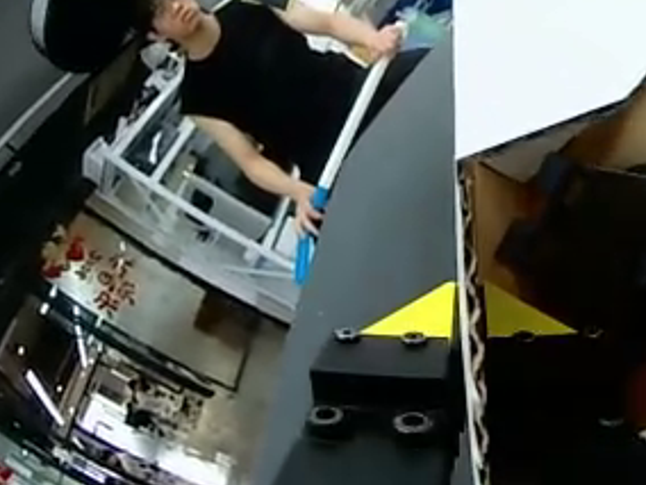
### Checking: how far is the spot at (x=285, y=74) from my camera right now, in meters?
1.312 meters

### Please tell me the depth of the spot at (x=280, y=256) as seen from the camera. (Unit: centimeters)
315.9 centimeters

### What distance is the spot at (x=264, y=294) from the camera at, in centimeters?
355.6 centimeters

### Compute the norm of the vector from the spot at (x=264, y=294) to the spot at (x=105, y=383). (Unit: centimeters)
287.6 centimeters

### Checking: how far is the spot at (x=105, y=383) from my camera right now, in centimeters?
498.1 centimeters

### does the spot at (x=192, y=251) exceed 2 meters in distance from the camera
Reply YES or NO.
YES

